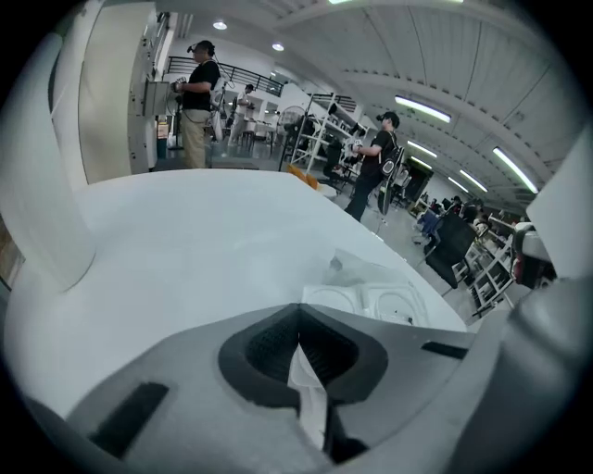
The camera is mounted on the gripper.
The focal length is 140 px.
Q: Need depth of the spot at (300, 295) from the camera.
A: ~15.7 centimetres.
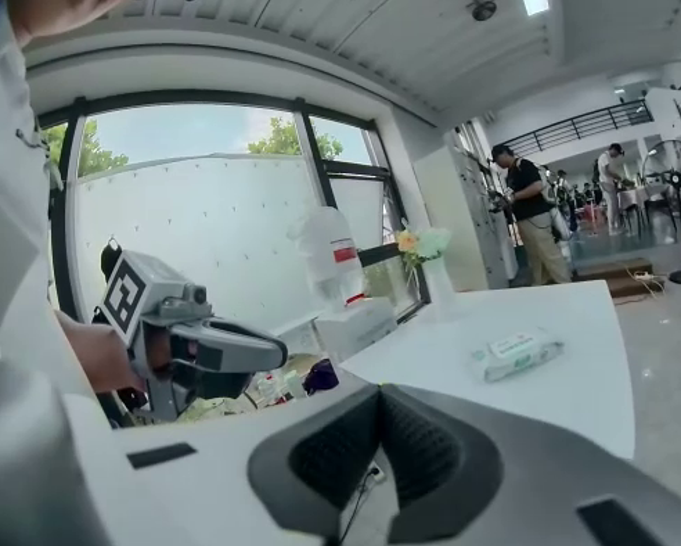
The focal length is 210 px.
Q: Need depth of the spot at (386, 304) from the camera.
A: ~102.8 centimetres.
